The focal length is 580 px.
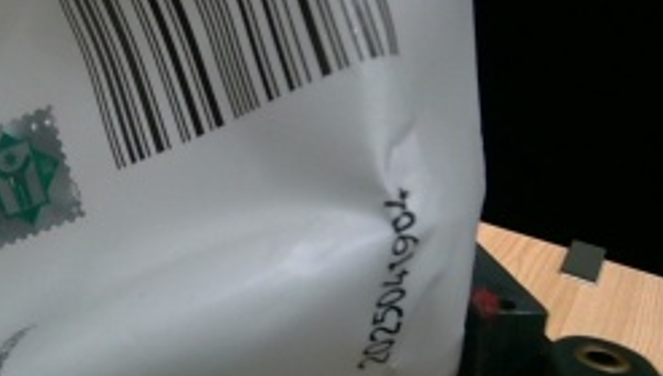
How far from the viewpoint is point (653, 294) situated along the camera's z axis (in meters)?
0.364

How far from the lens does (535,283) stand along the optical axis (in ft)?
1.189

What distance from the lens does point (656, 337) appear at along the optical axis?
1.079 feet

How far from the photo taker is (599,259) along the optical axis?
39.1cm

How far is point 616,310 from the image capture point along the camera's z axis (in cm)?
34.7
